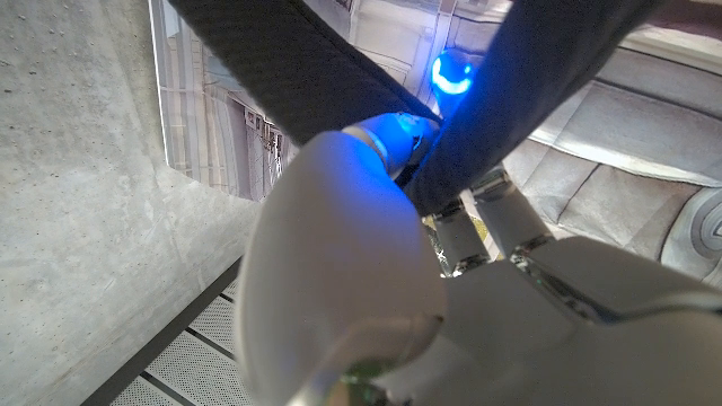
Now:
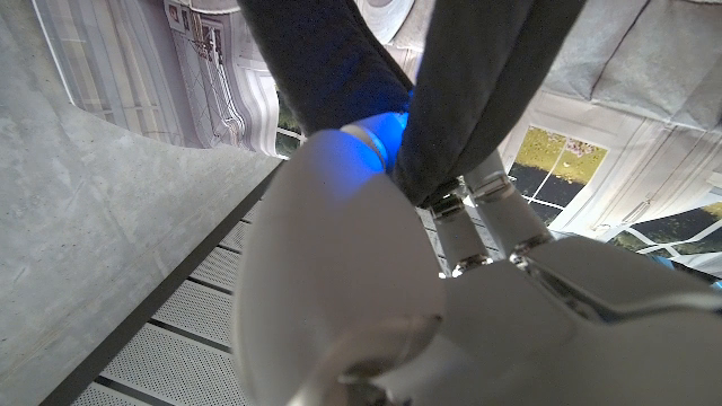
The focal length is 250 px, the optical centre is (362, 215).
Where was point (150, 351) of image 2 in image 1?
[182, 353]
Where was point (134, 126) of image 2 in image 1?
[205, 180]
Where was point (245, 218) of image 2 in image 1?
hidden
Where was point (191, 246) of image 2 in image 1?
[225, 266]
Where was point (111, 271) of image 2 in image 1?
[165, 284]
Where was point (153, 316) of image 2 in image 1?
[190, 324]
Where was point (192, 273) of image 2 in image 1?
[224, 290]
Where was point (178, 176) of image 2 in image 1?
[226, 209]
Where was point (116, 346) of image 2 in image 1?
[159, 347]
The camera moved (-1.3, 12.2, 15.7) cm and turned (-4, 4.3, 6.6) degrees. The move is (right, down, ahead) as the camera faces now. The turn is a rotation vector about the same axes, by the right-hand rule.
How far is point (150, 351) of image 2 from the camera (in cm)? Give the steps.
Match in image 1: (182, 353)
Lens distortion: small, but non-square pixels can throw off triangulation
Depth by eye ~ 92.7 cm
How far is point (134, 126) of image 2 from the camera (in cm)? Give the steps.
Match in image 1: (205, 180)
Lens distortion: small, but non-square pixels can throw off triangulation
Depth by eye ~ 72.1 cm
